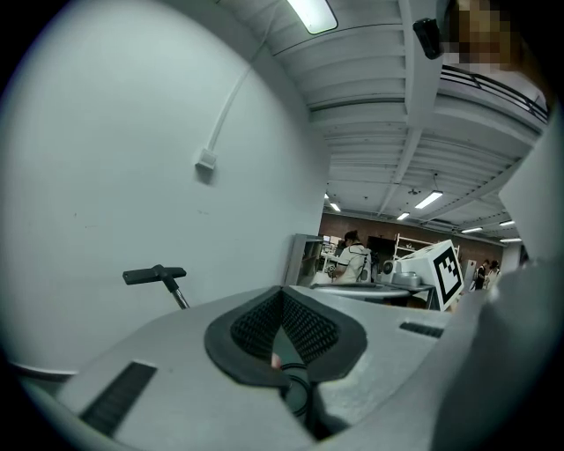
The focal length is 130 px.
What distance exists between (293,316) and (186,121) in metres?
0.812

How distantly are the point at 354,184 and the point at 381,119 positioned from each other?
2327 millimetres

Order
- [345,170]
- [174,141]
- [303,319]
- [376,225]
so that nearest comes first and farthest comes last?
1. [303,319]
2. [174,141]
3. [345,170]
4. [376,225]

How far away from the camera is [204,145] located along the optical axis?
0.563 meters

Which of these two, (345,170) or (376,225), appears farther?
(376,225)

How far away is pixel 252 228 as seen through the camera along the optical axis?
3.134ft

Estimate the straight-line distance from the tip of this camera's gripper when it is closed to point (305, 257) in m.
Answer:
1.474

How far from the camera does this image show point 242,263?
3.033ft

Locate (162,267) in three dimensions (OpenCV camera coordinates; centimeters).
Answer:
(-43.9, 15.9, 38.0)

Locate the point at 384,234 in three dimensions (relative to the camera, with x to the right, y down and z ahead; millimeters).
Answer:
(3952, 402, 4380)

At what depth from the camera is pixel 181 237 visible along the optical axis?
0.561 metres

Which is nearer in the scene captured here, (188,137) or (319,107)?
(188,137)

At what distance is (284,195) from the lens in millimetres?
1202

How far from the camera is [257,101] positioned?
2.448 ft

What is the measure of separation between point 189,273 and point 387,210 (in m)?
5.503

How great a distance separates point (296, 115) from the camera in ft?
3.743

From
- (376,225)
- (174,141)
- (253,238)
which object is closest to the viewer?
(174,141)

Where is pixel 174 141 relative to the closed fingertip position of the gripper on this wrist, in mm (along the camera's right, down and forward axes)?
(-492, -430, 336)

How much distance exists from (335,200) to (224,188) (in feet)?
14.427

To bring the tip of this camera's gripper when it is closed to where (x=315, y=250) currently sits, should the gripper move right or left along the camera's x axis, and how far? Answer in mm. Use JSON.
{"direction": "right", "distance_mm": 454}

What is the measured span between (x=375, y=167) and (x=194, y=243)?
9.827 ft

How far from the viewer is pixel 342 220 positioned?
4999mm

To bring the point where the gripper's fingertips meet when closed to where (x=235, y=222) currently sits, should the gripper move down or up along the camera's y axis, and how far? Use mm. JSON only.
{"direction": "up", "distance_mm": 66}

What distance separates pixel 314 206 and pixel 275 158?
0.999 metres

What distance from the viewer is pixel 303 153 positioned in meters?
1.373

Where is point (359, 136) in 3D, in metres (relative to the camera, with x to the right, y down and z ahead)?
(1.128, -1.268, 1.560)

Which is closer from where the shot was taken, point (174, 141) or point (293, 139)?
point (174, 141)
